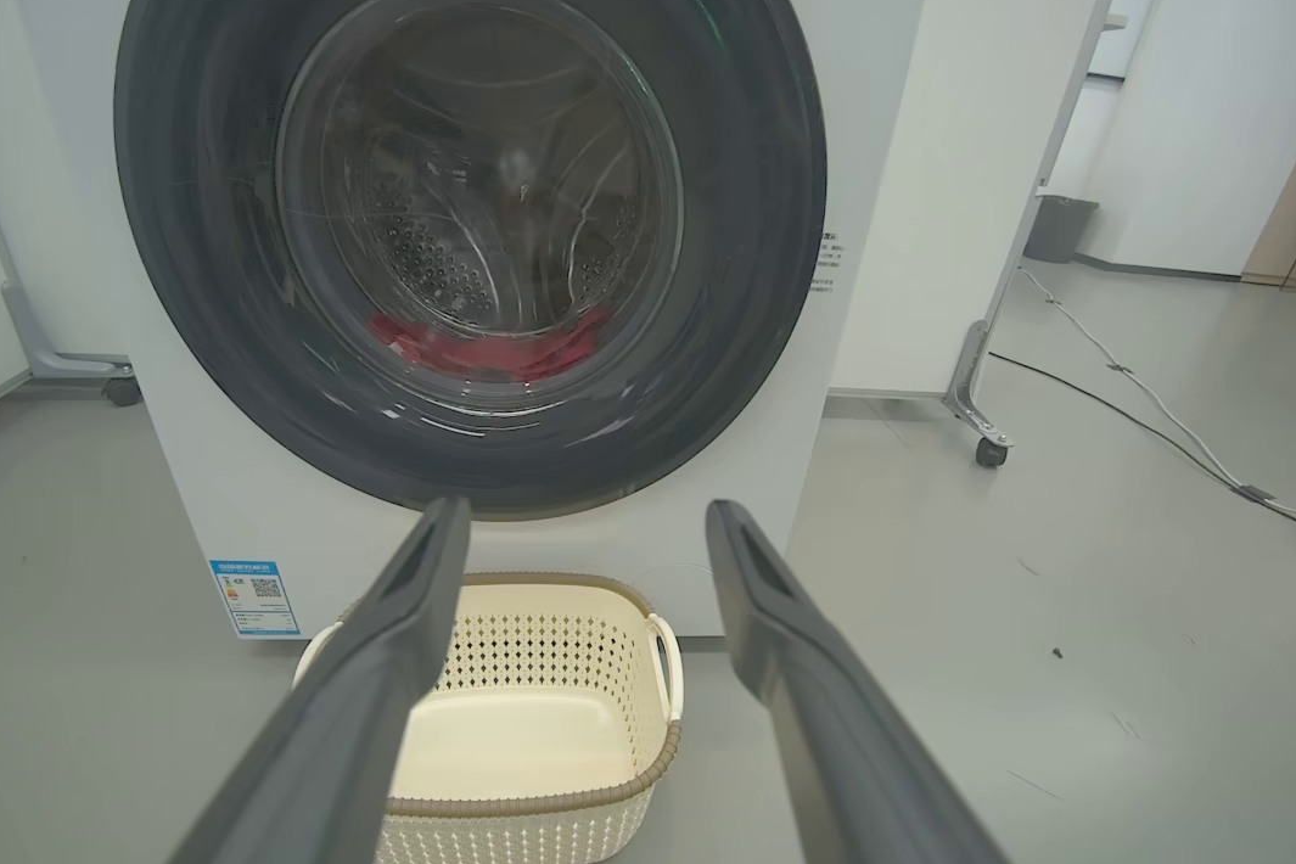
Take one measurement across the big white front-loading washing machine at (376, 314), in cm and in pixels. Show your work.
Actual span: about 53.0 cm
Endpoints: (116, 314), (845, 314)
Apparent span = 845 - 116 = 729 px
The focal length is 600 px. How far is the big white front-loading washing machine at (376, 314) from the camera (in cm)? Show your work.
Distance = focal length * actual span / apparent span = 600 * 53.0 / 729 = 43.6 cm
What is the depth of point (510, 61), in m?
0.384
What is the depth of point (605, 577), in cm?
52.4
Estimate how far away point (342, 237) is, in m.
0.433
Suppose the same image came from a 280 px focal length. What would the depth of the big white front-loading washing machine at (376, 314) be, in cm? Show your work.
Distance = focal length * actual span / apparent span = 280 * 53.0 / 729 = 20.4 cm
